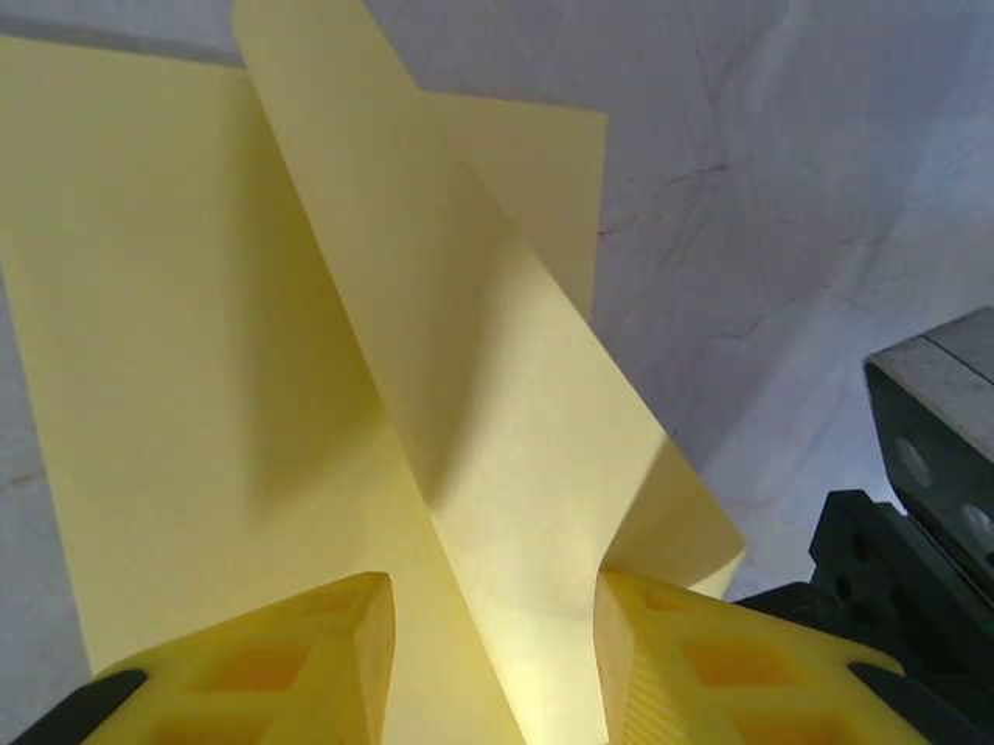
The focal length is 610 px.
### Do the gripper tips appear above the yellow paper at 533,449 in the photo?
No.

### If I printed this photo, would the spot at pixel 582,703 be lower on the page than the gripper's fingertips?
Yes.

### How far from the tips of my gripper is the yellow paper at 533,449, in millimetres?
Around 29 millimetres to the yellow paper at 533,449.

